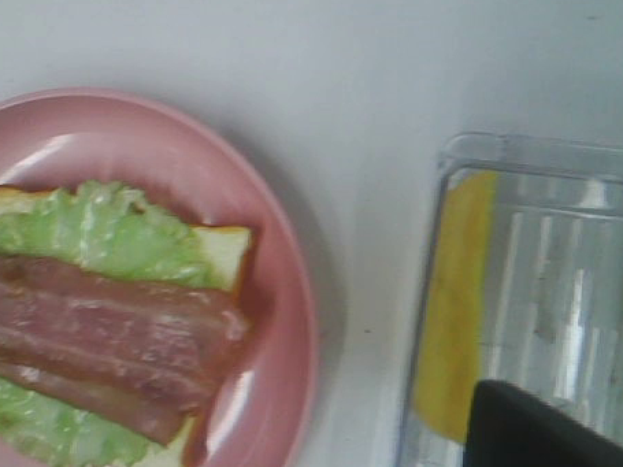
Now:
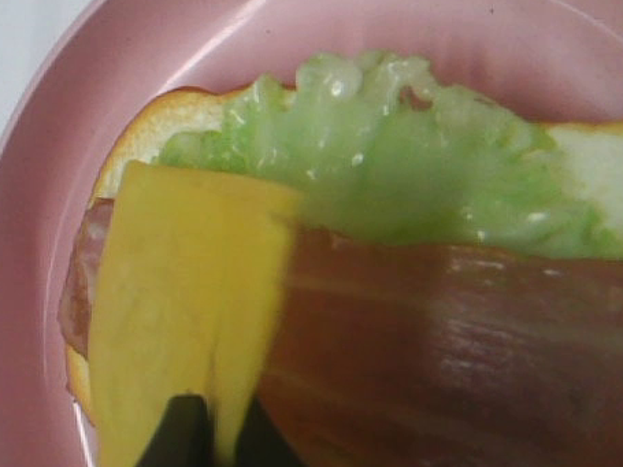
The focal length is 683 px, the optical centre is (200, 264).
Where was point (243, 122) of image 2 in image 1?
[46, 212]
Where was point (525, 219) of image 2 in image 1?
[182, 270]
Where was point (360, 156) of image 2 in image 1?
[109, 235]
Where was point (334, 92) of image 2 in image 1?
[97, 201]
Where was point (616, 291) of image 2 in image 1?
[214, 301]
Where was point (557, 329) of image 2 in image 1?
[193, 318]
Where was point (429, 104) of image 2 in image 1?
[143, 212]
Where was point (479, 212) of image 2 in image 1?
[162, 266]
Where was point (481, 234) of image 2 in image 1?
[163, 277]
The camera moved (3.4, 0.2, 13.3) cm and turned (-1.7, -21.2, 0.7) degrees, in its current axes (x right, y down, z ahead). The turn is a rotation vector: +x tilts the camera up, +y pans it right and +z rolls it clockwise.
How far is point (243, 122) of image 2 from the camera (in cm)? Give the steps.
Same point in image 1: (46, 212)
Lens distortion: small
Without the rotation = (46, 212) rotated by (1.7, 21.2, -0.7) degrees = (301, 193)
Shift in y = 193 - 122 = 71 px
Pixels from centre = 193 - 264 = -71 px
Depth = (focal length × move down - pixels from centre × move ahead) / shift = (683 × 0.2 - (-71) × 13.3) / 71 = (136.6 - (-944.3)) / 71 = 1080.9 / 71 = 15.2 cm
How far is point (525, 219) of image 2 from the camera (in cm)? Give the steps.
Same point in image 1: (182, 270)
Lens distortion: small
Without the rotation = (182, 270) rotated by (1.7, 21.2, -0.7) degrees = (444, 248)
Shift in x = 444 - 525 = -81 px
Pixels from centre = 444 - 200 = 244 px
Depth = (focal length × move right - pixels from centre × move ahead) / shift = (683 × 3.4 - 244 × 13.3) / (-81) = (2322.2 - 3245.2) / (-81) = -923 / (-81) = 11.4 cm
